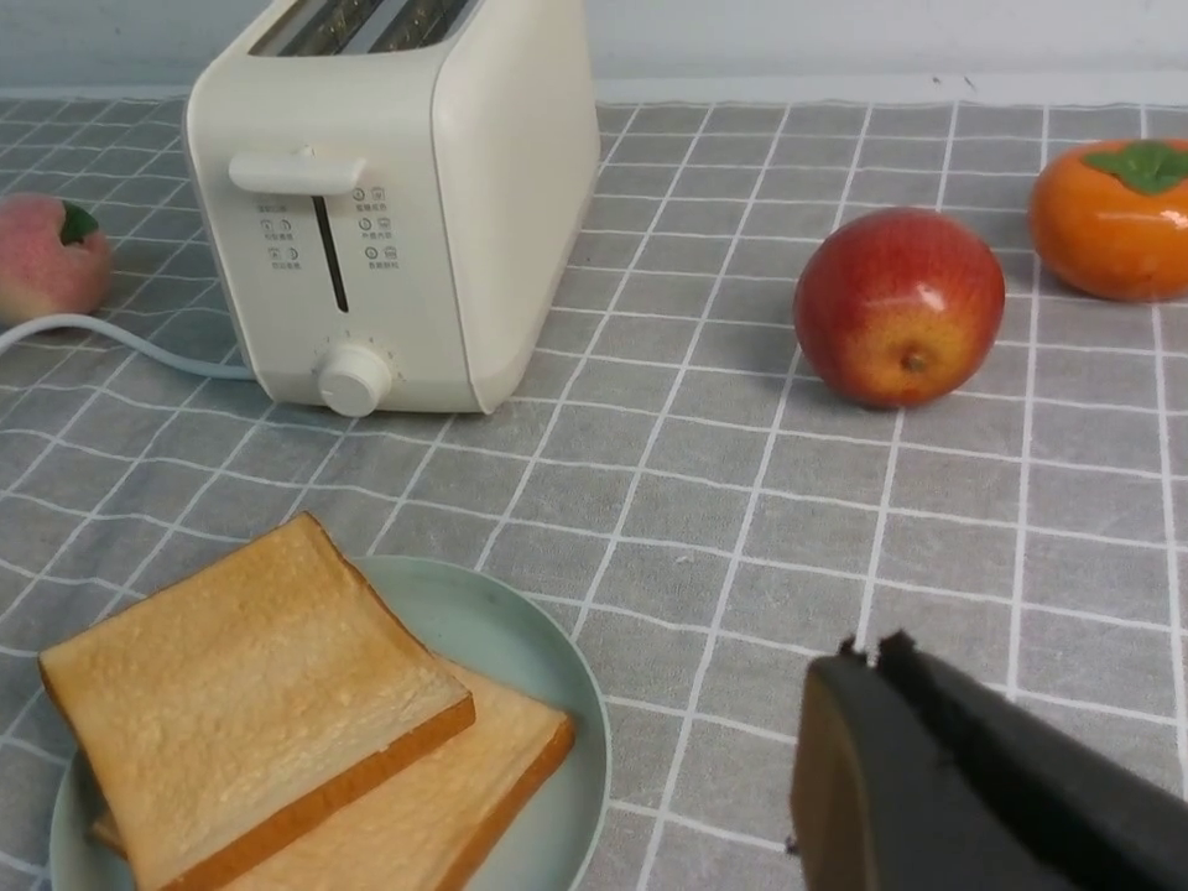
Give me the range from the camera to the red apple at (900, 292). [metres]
around 0.442 m
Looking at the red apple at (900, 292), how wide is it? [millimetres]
around 80 mm
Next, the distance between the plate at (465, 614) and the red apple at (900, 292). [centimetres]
around 21.2 cm
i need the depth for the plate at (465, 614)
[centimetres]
around 42.9 cm
